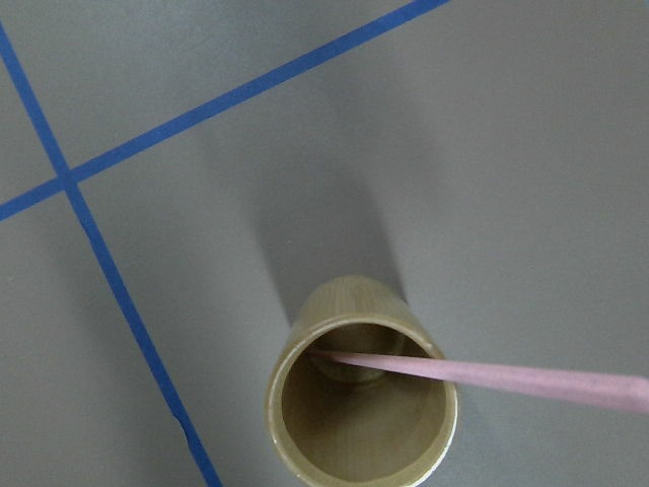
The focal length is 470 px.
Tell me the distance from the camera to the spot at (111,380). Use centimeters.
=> 33.2 centimeters.
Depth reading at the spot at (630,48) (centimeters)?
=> 30.0 centimeters.
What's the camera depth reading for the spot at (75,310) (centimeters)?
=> 32.9 centimeters.
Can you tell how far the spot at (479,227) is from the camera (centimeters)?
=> 31.4 centimeters.
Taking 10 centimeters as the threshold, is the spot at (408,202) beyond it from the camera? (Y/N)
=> Y.
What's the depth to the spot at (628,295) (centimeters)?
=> 31.2 centimeters.
